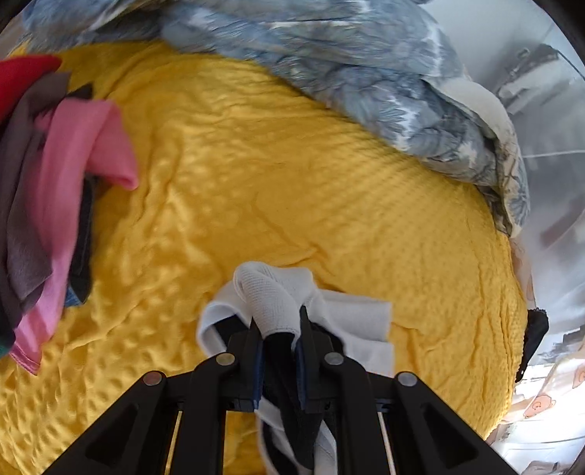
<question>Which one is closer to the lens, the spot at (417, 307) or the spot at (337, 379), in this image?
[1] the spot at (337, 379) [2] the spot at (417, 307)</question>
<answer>1</answer>
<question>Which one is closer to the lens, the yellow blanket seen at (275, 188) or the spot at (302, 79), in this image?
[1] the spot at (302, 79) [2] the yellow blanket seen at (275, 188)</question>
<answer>2</answer>
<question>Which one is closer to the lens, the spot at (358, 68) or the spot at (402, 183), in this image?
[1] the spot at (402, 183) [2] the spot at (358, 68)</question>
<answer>2</answer>
